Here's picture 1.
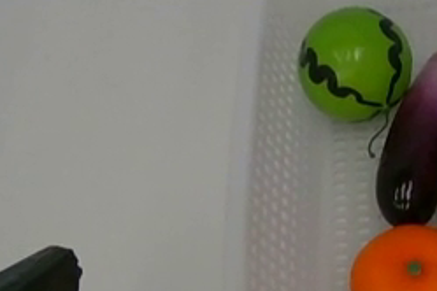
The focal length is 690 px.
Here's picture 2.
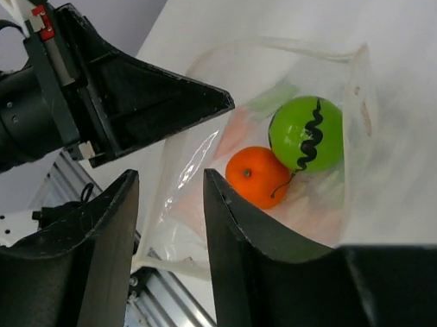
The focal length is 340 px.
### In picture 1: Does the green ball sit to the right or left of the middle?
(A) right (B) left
(A)

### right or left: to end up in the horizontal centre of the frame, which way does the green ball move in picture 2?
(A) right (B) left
(B)

